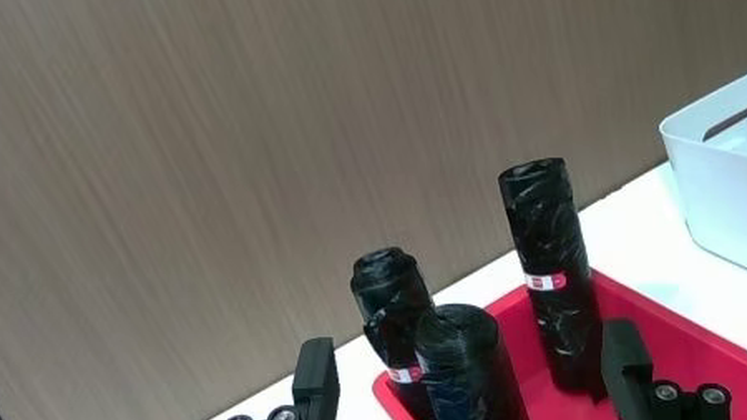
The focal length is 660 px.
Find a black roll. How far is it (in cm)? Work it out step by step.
Position in the image: (478, 405)
Edge pixels: (435, 412), (516, 386)
Apparent size = √((516 − 435)² + (412 − 386)²) = 85 px
Real size ≈ 4.0 cm
Depth = focal length × real size / apparent size = 660 × 4.0 / 85 = 31.1 cm
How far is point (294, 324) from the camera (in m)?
0.579
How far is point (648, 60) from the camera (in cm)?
70.6
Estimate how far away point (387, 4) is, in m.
0.563
